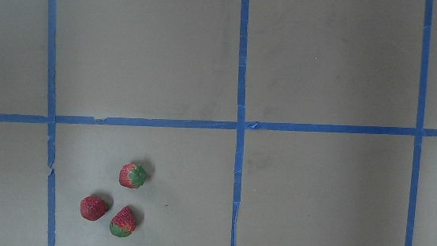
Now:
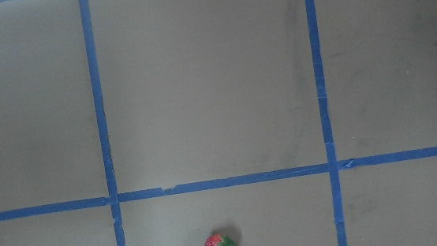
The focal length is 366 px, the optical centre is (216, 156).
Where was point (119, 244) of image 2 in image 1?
[49, 158]
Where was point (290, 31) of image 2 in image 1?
[225, 4]
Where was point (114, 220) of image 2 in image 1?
[49, 137]
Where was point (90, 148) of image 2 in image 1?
[37, 71]
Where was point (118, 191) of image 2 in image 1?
[56, 114]
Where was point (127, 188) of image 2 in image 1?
[64, 112]
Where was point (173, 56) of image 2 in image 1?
[122, 5]
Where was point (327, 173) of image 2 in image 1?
[235, 130]
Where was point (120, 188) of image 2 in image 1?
[58, 111]
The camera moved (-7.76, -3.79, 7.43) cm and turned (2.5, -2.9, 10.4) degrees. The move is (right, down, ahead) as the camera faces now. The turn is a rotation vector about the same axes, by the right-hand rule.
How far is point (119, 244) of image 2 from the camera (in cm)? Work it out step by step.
Same point in image 1: (49, 158)
Lens distortion: small
With the camera's turn undone = (49, 158) rotated by (-2.5, 2.9, -10.4) degrees = (75, 202)
Disparity in x = 75 − 119 = -44 px
Pixels from centre = 75 − 216 = -141 px
Depth = (focal length × move right − pixels from centre × move ahead) ÷ disparity = (366 × (-7.76) − (-141) × 7.43) ÷ (-44) = (-2840.16 − (-1047.63)) ÷ (-44) = -1792.53 ÷ (-44) = 40.7 cm
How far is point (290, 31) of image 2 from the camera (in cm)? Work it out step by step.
Same point in image 1: (225, 4)
Lens distortion: small
With the camera's turn undone = (225, 4) rotated by (-2.5, 2.9, -10.4) degrees = (217, 21)
Disparity in x = 217 − 290 = -73 px
Pixels from centre = 217 − 216 = 1 px
Depth = (focal length × move right − pixels from centre × move ahead) ÷ disparity = (366 × (-7.76) − 1 × 7.43) ÷ (-73) = (-2840.16 − 7.43) ÷ (-73) = -2847.59 ÷ (-73) = 39.0 cm
